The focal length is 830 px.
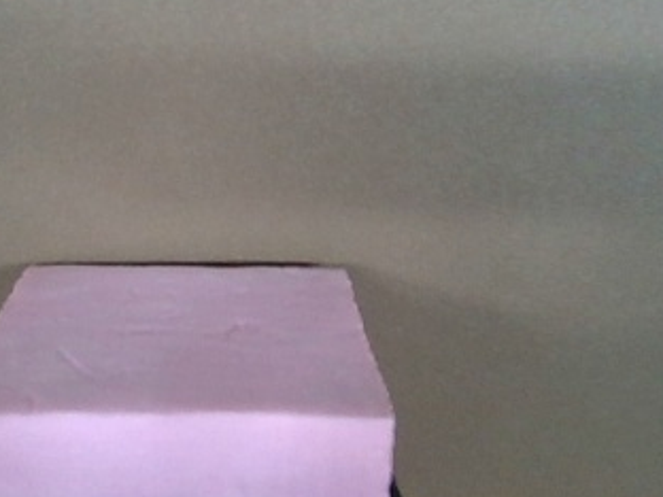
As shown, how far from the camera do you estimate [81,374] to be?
117 millimetres

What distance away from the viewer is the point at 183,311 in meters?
0.140

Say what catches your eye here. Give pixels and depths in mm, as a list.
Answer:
- pink block (162, 470): 111 mm

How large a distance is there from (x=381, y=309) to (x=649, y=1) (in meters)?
0.081

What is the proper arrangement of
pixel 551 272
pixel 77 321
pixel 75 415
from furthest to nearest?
pixel 551 272 → pixel 77 321 → pixel 75 415

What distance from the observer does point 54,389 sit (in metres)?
0.112

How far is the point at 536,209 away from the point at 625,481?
7.4cm

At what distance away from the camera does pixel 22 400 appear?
0.109 metres

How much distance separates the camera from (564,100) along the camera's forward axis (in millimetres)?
169

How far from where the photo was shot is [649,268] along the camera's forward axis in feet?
0.612

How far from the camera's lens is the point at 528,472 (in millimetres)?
199

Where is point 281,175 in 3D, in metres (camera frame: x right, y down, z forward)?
(-0.010, -0.015, 0.163)

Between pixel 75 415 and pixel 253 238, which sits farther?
pixel 253 238

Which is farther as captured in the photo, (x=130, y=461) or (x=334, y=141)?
(x=334, y=141)

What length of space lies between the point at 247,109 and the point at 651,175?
0.281 ft

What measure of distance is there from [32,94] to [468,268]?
95mm

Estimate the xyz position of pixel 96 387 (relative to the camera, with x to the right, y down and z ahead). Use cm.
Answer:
(-3.3, 1.9, 11.4)

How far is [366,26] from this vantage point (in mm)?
156
